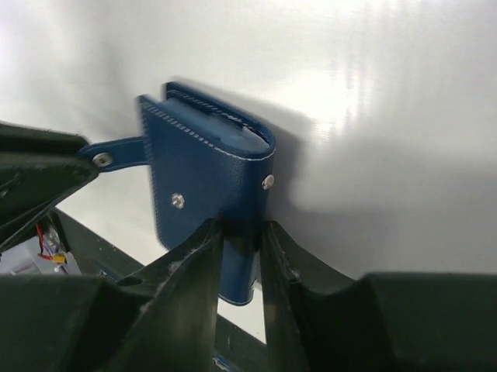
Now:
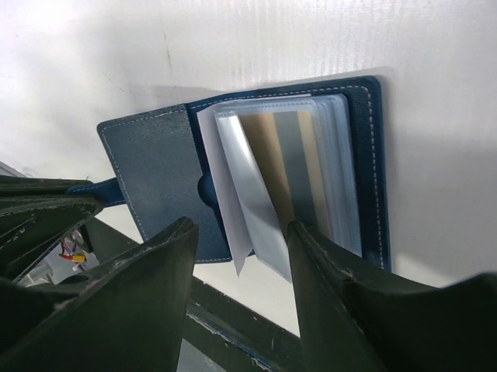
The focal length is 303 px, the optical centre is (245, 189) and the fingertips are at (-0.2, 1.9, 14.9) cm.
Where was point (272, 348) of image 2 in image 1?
[229, 347]
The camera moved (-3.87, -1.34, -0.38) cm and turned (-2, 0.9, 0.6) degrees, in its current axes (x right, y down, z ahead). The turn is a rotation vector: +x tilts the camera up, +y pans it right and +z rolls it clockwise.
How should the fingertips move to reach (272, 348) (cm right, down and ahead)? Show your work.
Same point in image 1: (229, 347)
Lens distortion: small
Corrected for the turn = (229, 347) rotated by (2, -0.9, -0.6) degrees = (226, 334)
Shift in x = 226 − 272 = -46 px
Pixels from centre = 226 − 245 = -19 px
Depth = (focal length × move right − pixels from centre × move ahead) ÷ shift = (303 × (-3.87) − (-19) × (-0.38)) ÷ (-46) = (-1172.61 − 7.22) ÷ (-46) = -1179.83 ÷ (-46) = 25.6 cm
Right of the camera = (x − centre x) × depth ÷ focal length = (272 − 245) × 25.6 ÷ 303 = 2.3 cm
Down from the camera = (y − centre y) × depth ÷ focal length = (348 − 189) × 25.6 ÷ 303 = 13.4 cm
Offset = (right, down, depth) − fingertips = (2.3, 13.4, 25.6) − (-0.2, 1.9, 14.9) = (2.5, 11.5, 10.7) cm
Between the fingers? no
